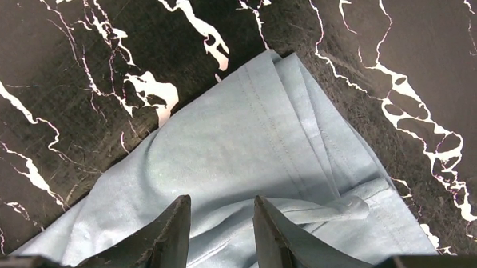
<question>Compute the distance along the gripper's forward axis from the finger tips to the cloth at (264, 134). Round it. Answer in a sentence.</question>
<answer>The cloth at (264, 134) lies ahead of the gripper tips, along the gripper axis, by 8 cm.</answer>
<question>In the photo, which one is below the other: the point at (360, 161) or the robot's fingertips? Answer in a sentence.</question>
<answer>The robot's fingertips appear below the point at (360, 161) in the photo.</answer>
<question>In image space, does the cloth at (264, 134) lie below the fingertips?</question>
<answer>Nope.</answer>
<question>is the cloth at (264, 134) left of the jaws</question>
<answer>Nope.</answer>
